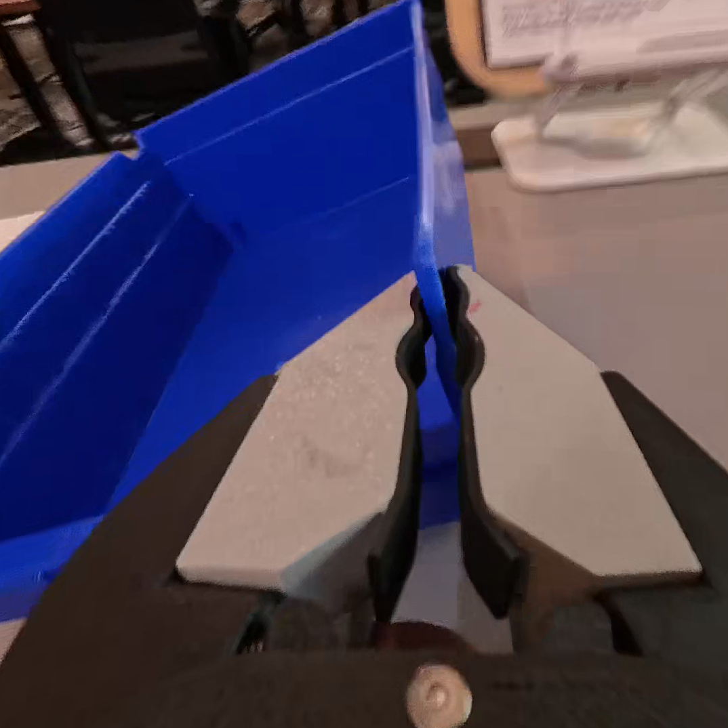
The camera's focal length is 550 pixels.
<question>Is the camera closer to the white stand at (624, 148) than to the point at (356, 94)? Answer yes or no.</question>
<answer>no</answer>
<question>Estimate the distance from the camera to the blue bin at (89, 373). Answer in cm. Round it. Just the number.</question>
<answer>28</answer>
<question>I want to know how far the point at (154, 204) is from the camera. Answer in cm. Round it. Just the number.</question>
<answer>36</answer>
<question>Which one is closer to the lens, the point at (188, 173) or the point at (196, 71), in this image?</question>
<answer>point at (188, 173)</answer>
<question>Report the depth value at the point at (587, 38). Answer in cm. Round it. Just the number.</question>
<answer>34</answer>
